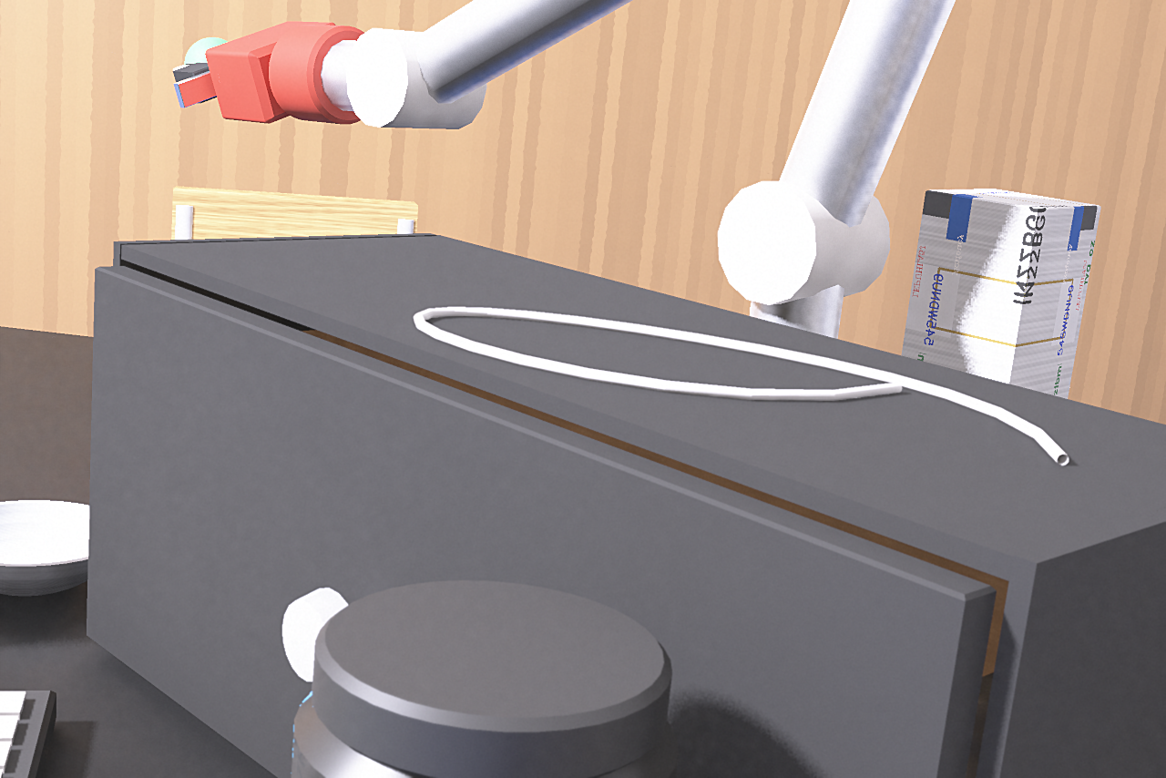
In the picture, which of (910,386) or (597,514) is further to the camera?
(910,386)

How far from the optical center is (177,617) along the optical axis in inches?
21.91

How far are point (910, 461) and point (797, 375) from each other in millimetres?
92

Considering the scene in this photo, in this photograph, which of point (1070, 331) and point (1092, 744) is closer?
point (1092, 744)

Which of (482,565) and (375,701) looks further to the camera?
(482,565)

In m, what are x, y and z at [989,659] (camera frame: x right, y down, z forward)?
(0.131, 0.087, 0.492)

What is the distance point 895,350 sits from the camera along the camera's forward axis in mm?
4057

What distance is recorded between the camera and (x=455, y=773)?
0.289 metres

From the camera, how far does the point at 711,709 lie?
367 millimetres

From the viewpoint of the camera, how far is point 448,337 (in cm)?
46.6

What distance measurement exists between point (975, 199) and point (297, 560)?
45.0 centimetres

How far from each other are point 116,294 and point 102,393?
0.134 ft

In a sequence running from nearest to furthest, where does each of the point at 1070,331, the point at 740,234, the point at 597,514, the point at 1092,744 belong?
the point at 1092,744 → the point at 597,514 → the point at 740,234 → the point at 1070,331

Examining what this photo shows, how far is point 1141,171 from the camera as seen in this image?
4.105 m

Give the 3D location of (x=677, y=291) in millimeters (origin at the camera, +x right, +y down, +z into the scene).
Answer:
(238, -245, 3865)

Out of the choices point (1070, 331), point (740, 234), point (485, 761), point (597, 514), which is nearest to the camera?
point (485, 761)

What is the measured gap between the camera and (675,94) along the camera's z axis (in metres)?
3.737

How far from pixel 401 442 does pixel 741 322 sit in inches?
6.22

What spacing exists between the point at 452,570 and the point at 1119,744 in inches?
7.20

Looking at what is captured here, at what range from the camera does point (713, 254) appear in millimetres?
3865

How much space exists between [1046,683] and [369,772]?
5.72 inches

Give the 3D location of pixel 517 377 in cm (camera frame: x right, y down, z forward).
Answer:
(-1.8, -0.3, 43.3)

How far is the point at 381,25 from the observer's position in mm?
3527
